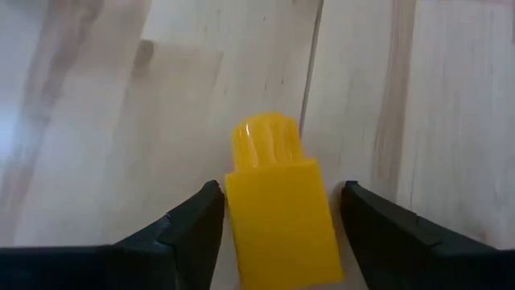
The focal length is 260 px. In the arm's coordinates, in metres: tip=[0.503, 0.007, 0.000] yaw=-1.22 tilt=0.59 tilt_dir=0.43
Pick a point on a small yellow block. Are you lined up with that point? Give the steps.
Small yellow block: at (277, 211)
Spot straight below the gripper: (283, 192)
Offset right in the picture ~ -0.003 m
Offset up in the picture ~ -0.008 m
Picture right, in the arm's axes = (cos(yaw), sin(yaw)) = (cos(-1.22), sin(-1.22)) = (0.344, -0.939)
Picture up, in the arm's axes = (-sin(yaw), cos(yaw)) = (0.939, 0.344)
Move = offset right * picture right + offset up * picture up = -0.003 * (0.344, -0.939) + (-0.008) * (0.939, 0.344) = (-0.009, 0.000) m
Target = tip + move = (0.503, 0.007) + (-0.009, 0.000) = (0.494, 0.007) m
Length of the move = sqrt((-0.009)**2 + 0.000**2) = 0.009 m
Lined up (within 0.02 m)? 0.009 < 0.02, so yes
